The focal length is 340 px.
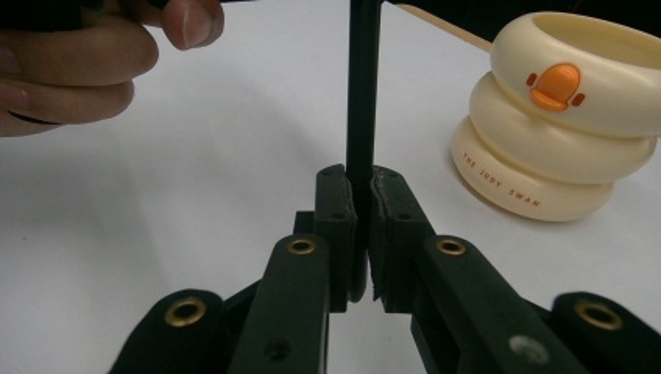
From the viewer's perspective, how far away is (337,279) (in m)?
0.079

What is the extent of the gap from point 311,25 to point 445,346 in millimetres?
404

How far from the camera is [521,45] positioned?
172 mm

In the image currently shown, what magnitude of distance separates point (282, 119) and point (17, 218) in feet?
0.539

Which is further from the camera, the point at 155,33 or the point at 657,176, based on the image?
the point at 155,33

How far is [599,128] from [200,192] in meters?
0.209

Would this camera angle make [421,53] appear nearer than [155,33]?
No

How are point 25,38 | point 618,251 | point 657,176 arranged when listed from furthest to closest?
point 657,176 → point 618,251 → point 25,38

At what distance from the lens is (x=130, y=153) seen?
211mm

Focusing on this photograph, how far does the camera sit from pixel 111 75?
129mm

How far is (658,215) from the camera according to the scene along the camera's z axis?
0.231 metres

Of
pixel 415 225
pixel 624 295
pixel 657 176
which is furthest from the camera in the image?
pixel 657 176

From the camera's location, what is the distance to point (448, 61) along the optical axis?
381mm

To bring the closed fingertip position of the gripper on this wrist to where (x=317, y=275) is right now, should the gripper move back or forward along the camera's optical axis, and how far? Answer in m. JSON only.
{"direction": "back", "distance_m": 0.048}

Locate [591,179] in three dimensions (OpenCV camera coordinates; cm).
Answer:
(14.1, -0.4, 18.2)

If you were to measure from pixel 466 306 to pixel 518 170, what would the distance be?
0.540ft

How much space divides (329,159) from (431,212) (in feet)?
0.245

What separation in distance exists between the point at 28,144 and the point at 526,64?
28.6 centimetres

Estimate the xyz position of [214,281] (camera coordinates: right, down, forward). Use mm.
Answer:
(-54, 44, 158)

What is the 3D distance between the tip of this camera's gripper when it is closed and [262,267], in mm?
76

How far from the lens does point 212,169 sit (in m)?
0.210

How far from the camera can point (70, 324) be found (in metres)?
0.137

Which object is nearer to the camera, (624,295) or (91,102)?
(91,102)

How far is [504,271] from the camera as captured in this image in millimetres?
181

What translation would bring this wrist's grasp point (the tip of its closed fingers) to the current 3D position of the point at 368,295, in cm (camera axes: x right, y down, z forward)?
(1.0, 4.6, 5.0)

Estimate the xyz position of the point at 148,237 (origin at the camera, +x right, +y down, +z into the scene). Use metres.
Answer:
(-0.091, 0.026, 0.170)

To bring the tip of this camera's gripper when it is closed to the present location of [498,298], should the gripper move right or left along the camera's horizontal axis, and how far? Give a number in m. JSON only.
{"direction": "right", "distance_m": 0.020}
